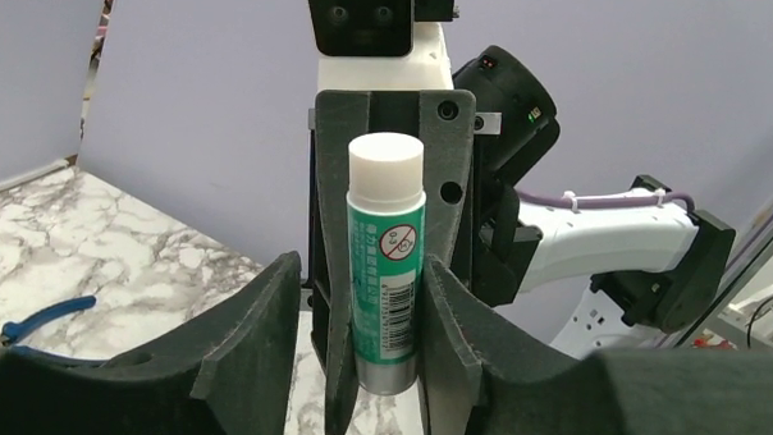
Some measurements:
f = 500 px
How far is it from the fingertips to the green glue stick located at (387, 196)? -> Approximately 4.0cm.
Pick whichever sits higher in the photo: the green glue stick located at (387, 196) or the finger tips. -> The green glue stick located at (387, 196).
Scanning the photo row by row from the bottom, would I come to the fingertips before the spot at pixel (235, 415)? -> No.
